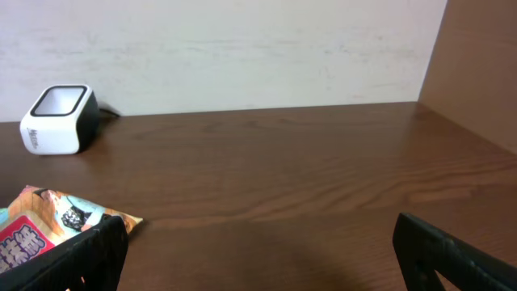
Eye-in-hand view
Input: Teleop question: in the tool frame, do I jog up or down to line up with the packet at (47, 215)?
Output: Down.
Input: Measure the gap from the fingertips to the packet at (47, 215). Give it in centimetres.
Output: 26.2 cm.
